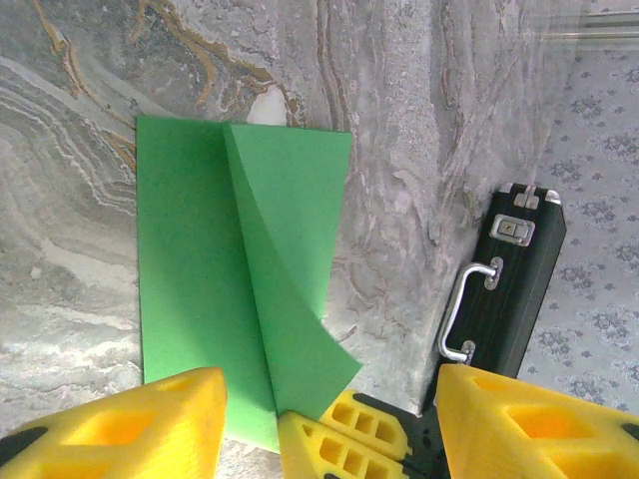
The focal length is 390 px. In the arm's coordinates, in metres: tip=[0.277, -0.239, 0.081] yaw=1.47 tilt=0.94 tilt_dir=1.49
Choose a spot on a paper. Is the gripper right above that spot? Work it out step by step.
Paper: at (195, 269)
Spot straight below the gripper: (167, 297)
Error right in the picture: about 0.011 m
Error up in the picture: about 0.006 m
Picture right, in the arm's axes = (cos(yaw), sin(yaw)) = (cos(1.47), sin(1.47)) = (0.101, 0.995)
Picture up, in the arm's axes = (-sin(yaw), cos(yaw)) = (-0.995, 0.101)
Move = error right * picture right + error up * picture up = 0.011 * (0.101, 0.995) + 0.006 * (-0.995, 0.101) = (-0.005, 0.012) m
New position = tip + move = (0.277, -0.239) + (-0.005, 0.012) = (0.272, -0.227) m
Length of the move = sqrt((-0.005)^2 + 0.012^2) = 0.013 m
Lined up (within 0.02 m)? 0.013 < 0.02, so yes
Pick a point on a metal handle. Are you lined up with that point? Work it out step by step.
Metal handle: at (457, 302)
Spot straight below the gripper: (167, 297)
Error right in the picture: about 0.297 m
Error up in the picture: about -0.156 m
Picture right, in the arm's axes = (cos(yaw), sin(yaw)) = (cos(1.47), sin(1.47)) = (0.101, 0.995)
Picture up, in the arm's axes = (-sin(yaw), cos(yaw)) = (-0.995, 0.101)
Move = error right * picture right + error up * picture up = 0.297 * (0.101, 0.995) + (-0.156) * (-0.995, 0.101) = (0.185, 0.280) m
New position = tip + move = (0.277, -0.239) + (0.185, 0.280) = (0.462, 0.041) m
Length of the move = sqrt(0.185^2 + 0.280^2) = 0.336 m
Lined up (within 0.02 m)? 0.336 >= 0.02, so no
